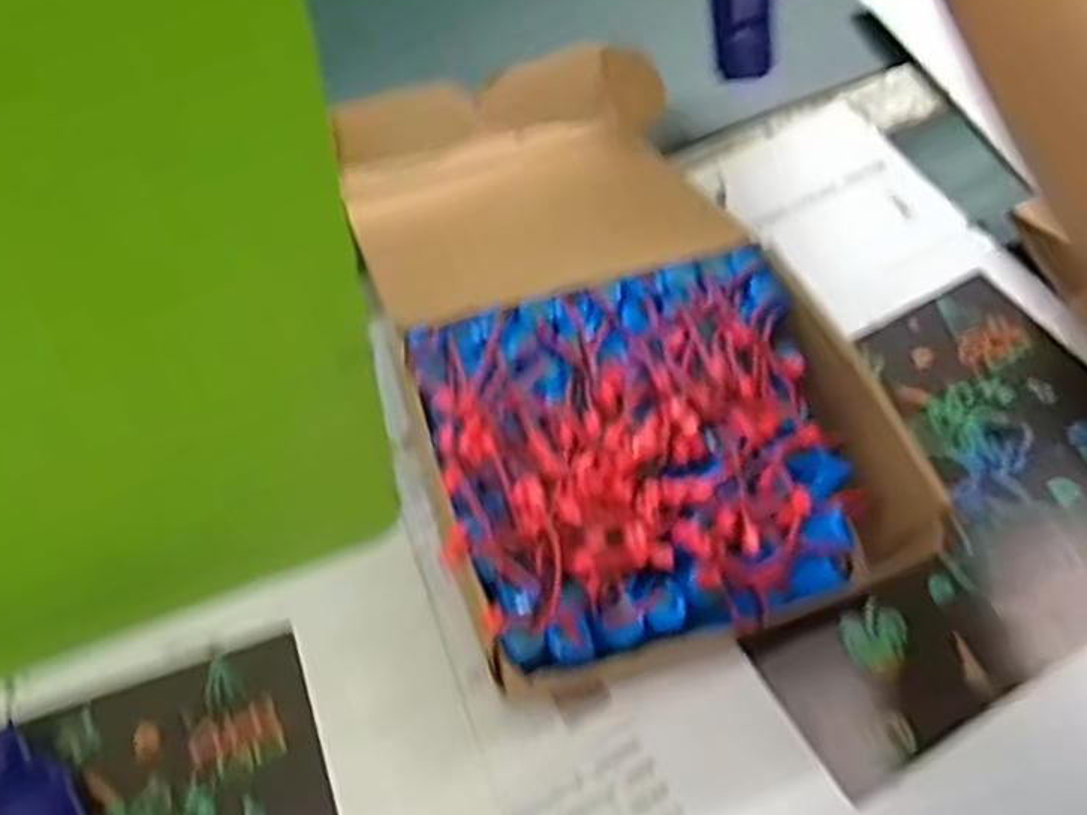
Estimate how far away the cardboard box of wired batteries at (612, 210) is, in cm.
42.6
